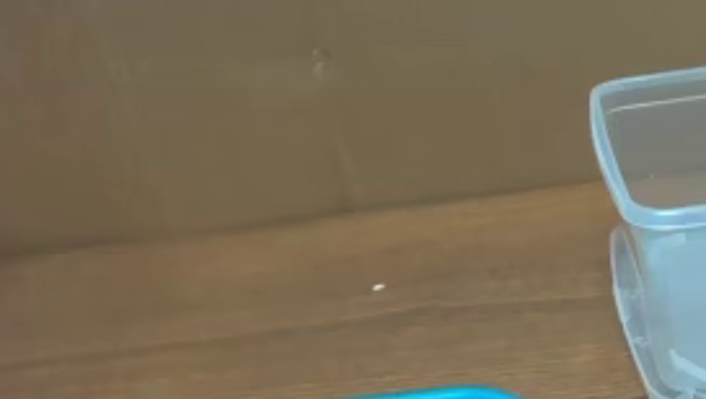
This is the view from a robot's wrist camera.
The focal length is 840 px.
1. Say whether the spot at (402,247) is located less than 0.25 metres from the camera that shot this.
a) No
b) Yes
a
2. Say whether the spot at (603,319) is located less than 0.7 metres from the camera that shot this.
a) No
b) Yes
b
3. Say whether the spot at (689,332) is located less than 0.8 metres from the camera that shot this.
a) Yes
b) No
a
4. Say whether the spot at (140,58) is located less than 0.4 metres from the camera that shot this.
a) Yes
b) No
b
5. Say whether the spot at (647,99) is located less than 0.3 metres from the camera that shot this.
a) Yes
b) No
b
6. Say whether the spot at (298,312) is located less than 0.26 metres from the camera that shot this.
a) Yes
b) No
b
